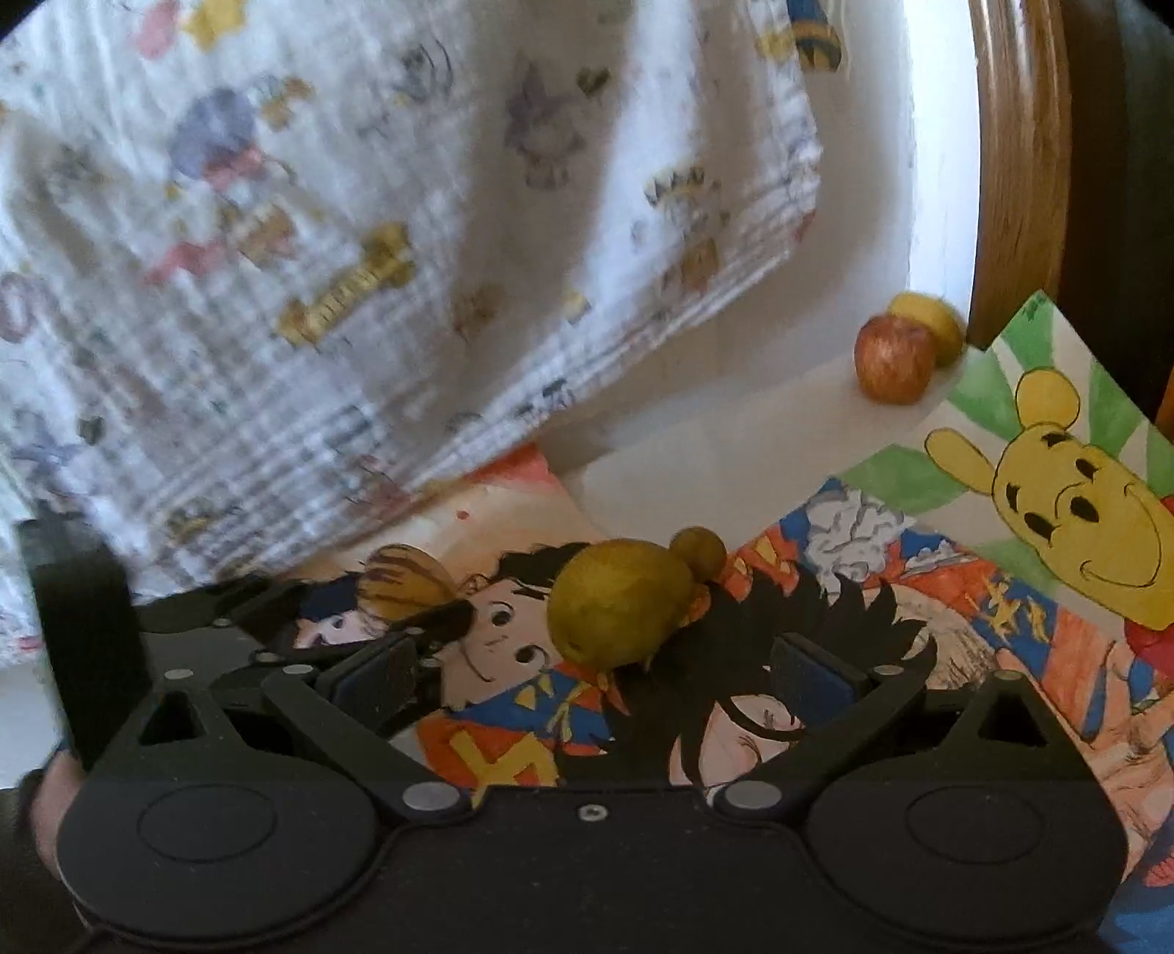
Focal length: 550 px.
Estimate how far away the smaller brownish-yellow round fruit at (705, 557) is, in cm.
28.0
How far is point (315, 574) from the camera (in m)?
0.304
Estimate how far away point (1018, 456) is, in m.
0.286
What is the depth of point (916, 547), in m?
0.247
